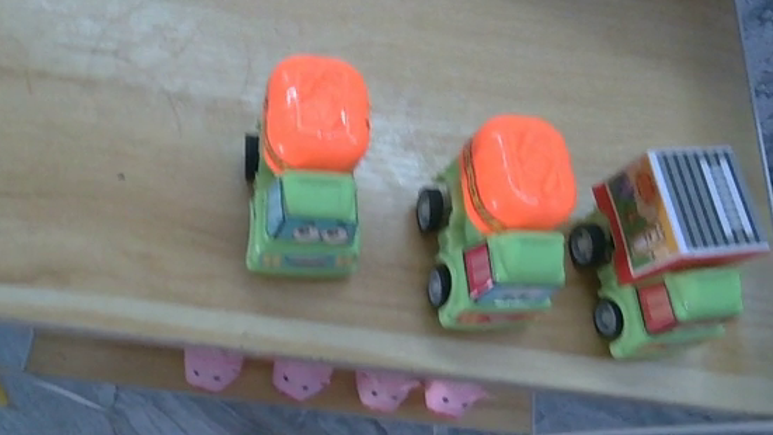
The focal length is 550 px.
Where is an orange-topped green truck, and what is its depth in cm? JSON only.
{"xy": [495, 206], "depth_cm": 13.0}
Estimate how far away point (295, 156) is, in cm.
12.7
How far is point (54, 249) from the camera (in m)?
0.145
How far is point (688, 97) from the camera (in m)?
0.193
